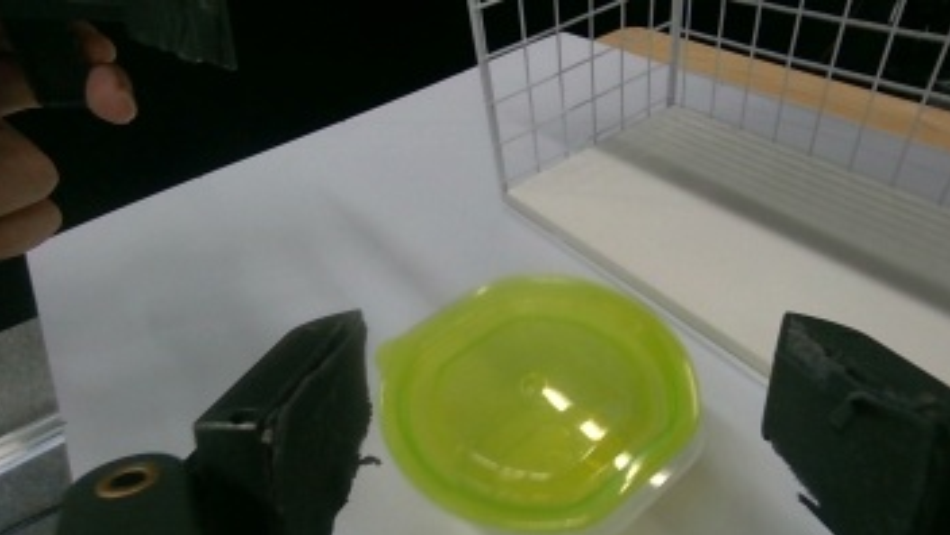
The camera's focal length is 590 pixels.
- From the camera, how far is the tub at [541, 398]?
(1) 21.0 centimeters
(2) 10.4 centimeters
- (1) 21.0 centimeters
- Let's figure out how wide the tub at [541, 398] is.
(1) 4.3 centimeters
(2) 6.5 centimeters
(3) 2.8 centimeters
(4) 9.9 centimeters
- (4) 9.9 centimeters
